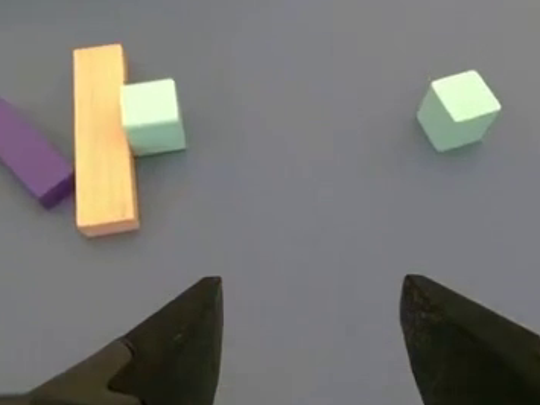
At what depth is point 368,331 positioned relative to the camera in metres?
0.239

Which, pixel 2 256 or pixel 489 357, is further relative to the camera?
pixel 2 256

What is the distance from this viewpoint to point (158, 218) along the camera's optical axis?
0.263m

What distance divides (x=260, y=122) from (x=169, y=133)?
0.056m

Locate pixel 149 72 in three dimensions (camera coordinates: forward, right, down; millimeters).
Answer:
(306, -75, -81)

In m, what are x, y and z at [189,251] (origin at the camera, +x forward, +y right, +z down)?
(0.255, -0.042, 0.026)

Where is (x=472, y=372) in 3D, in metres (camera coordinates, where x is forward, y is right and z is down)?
(0.075, 0.031, 0.026)

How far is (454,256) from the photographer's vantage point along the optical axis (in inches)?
10.15

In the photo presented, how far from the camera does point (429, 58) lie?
0.316 meters

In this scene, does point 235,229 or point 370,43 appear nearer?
point 235,229

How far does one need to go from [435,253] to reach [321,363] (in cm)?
8.4

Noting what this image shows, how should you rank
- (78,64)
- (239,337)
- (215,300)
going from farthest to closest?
(78,64) → (239,337) → (215,300)

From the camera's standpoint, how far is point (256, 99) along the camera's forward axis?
29.9 cm

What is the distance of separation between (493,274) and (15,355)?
240 millimetres

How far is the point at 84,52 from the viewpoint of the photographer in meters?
0.291

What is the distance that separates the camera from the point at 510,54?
1.050 ft

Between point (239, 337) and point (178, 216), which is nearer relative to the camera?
point (239, 337)

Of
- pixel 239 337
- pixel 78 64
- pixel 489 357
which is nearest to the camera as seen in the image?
pixel 489 357

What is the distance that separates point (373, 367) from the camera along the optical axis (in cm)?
23.2

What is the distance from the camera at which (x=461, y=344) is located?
0.256ft

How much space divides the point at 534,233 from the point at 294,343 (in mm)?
143

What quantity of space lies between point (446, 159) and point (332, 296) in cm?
10.7

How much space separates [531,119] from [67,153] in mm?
275
